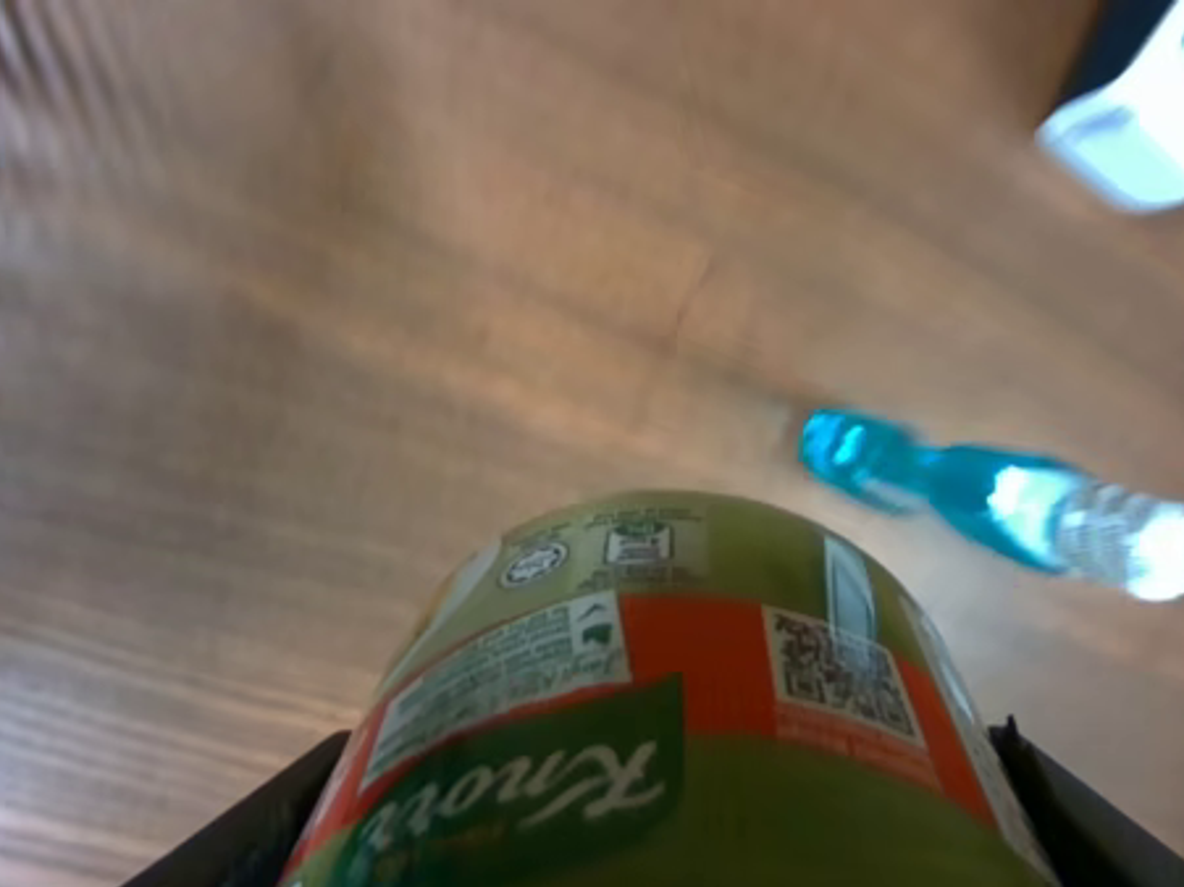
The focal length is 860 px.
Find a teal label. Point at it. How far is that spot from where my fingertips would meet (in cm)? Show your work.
Where the fingertips would meet: at (669, 776), depth ≈ 9.5 cm
Teal label: at (539, 796), depth ≈ 5.8 cm
Forward = object depth - fingertip depth = 5.8 - 9.5 = -3.7 cm
Right of the fingertips ≈ -0.9 cm
Down from the fingertips ≈ -1.2 cm
Total distance = √(forward² + right² + down²) = √((-3.7)² + (-0.9)² + (-1.2)²) = 4.0 cm
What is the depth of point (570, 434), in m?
0.362
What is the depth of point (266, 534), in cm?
32.6
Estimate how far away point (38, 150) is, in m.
0.281
